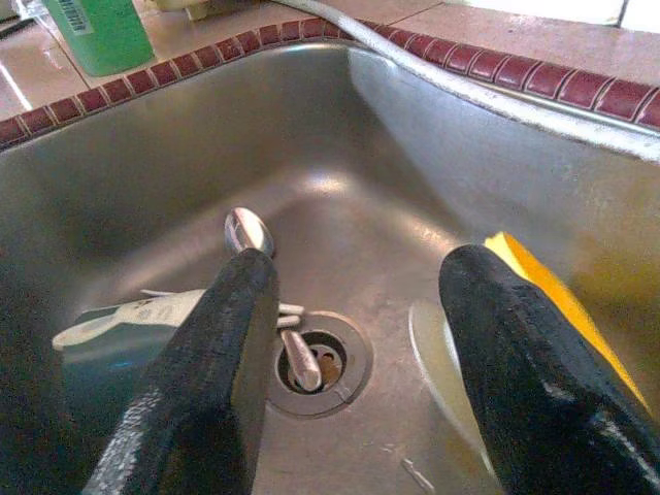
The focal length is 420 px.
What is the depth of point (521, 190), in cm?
24.2
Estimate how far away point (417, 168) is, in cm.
32.0
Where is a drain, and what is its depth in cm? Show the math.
Pixel: (331, 335)
Opposite edges: (314, 416), (329, 312)
Apparent span = sqrt((329 - 314)^2 + (416 - 312)^2) = 105 px
Real span ≈ 7.9 cm
Distance from the camera = focal length * real span / apparent span = 420 * 7.9 / 105 = 31.6 cm
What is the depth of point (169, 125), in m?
0.338
